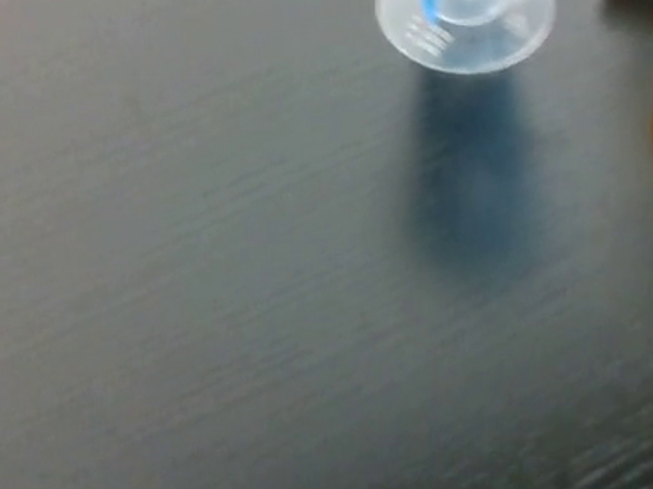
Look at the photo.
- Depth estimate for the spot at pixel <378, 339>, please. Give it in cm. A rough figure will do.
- 26 cm.
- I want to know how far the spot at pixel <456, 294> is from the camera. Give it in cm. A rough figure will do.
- 26 cm.
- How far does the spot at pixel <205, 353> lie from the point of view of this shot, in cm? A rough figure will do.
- 26 cm.
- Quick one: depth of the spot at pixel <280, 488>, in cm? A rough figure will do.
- 24 cm.
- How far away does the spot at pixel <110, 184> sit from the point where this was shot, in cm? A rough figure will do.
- 29 cm.
